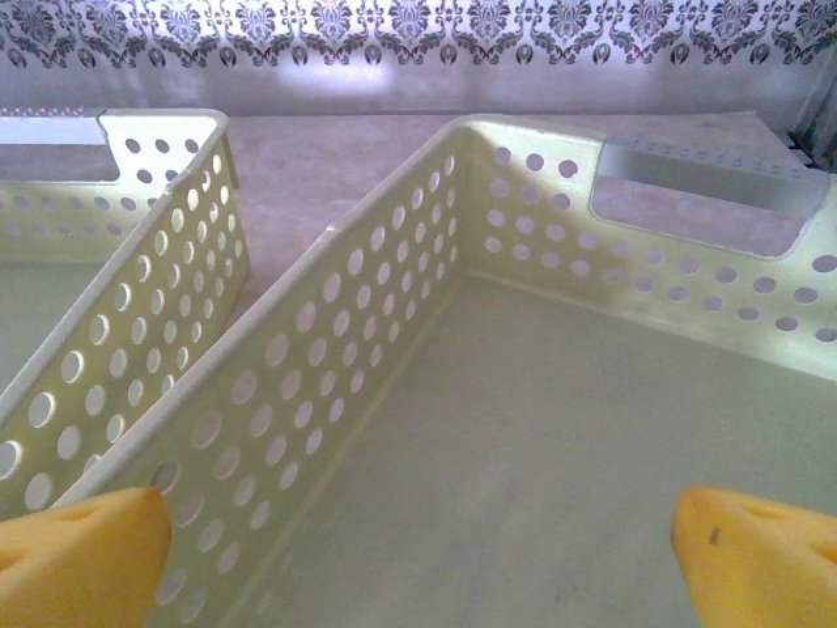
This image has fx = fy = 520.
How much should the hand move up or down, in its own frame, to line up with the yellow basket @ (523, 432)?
Down: 56 millimetres
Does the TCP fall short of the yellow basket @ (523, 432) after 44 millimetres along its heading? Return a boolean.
True
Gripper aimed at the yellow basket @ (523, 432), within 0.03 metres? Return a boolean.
False
